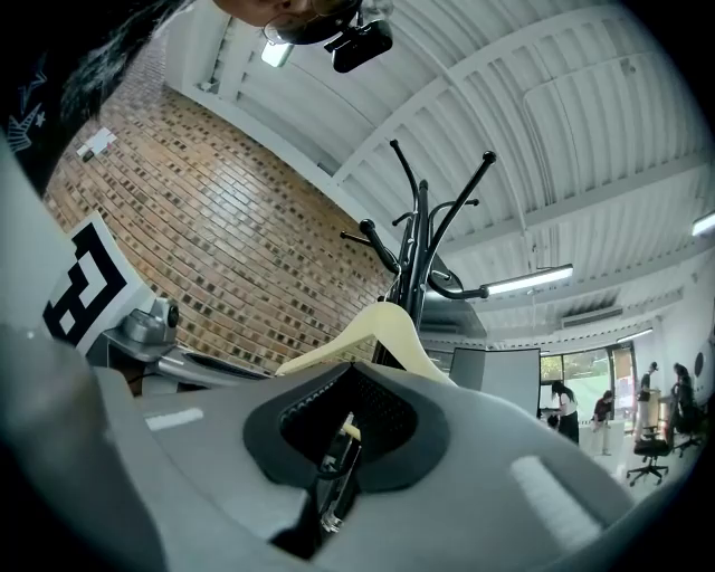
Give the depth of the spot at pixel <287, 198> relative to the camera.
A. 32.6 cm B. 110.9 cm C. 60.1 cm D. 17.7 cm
B
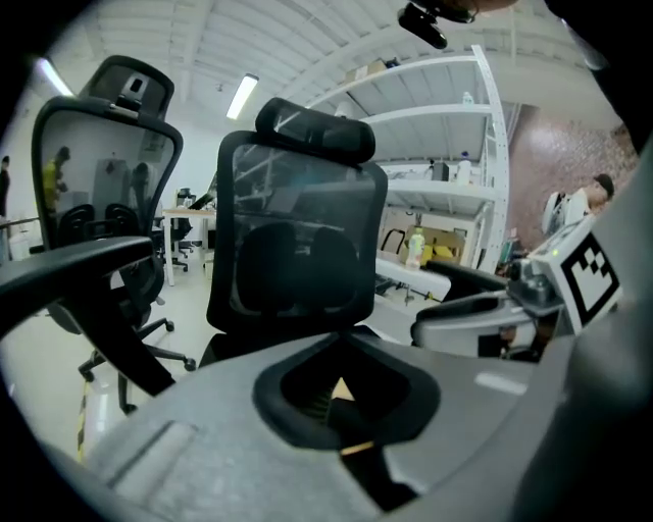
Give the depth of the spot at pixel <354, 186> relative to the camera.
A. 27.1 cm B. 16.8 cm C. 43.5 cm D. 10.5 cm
C
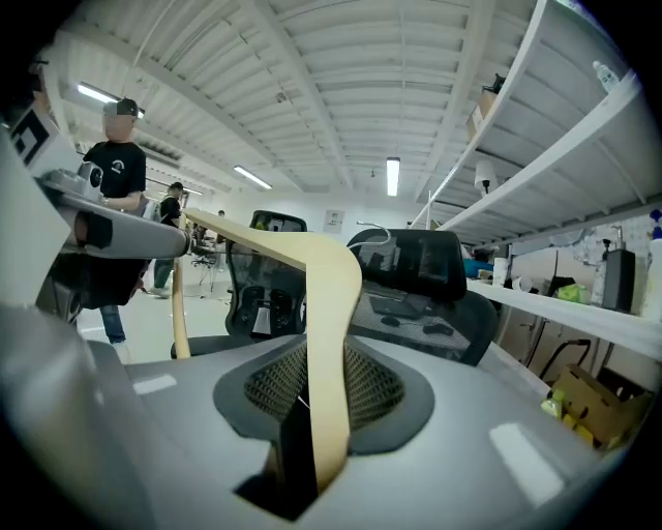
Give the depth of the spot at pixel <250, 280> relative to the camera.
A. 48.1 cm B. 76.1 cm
B
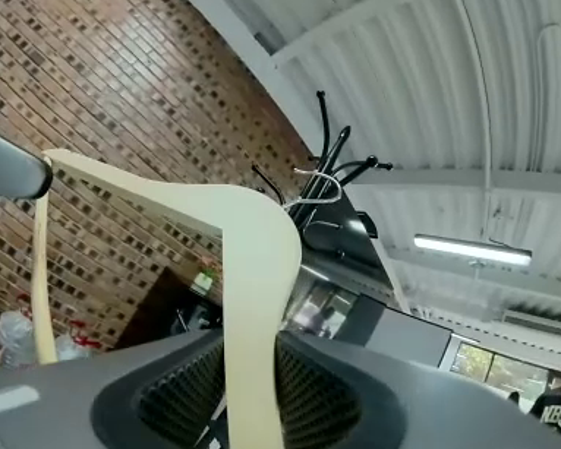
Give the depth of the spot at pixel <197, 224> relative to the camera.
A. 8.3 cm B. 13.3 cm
B
